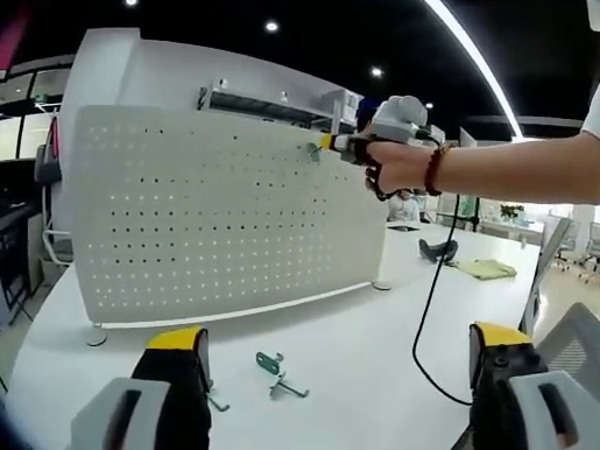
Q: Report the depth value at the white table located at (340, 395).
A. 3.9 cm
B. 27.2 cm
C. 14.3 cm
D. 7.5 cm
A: B
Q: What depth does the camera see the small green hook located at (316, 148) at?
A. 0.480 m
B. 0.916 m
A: A
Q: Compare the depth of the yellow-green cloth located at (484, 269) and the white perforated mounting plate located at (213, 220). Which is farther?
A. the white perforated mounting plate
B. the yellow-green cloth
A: B
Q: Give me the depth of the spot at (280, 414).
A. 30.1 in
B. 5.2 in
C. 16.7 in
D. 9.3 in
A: D
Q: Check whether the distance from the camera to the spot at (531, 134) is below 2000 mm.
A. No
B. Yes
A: A
